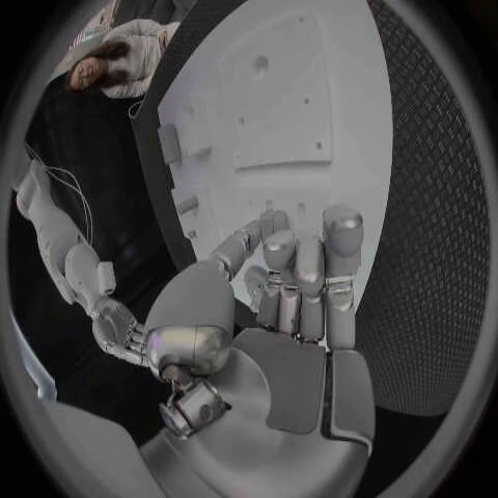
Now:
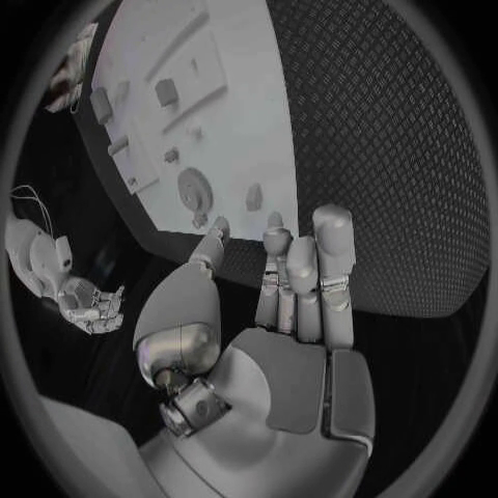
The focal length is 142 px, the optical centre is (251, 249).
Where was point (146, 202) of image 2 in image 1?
[200, 253]
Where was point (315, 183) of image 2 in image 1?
[362, 328]
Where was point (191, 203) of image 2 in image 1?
[255, 297]
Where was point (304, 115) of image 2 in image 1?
[374, 290]
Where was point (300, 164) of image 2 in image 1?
[356, 314]
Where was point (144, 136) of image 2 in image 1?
[217, 210]
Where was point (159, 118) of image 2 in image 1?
[243, 215]
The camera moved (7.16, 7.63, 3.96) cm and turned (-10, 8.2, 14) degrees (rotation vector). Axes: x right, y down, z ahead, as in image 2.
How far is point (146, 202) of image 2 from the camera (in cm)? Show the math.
Same point in image 1: (200, 253)
Lens distortion: too large to triangulate
Estimated depth: about 29.1 cm
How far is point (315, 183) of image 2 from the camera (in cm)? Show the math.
Same point in image 1: (362, 328)
Lens distortion: too large to triangulate
Estimated depth: about 13.3 cm
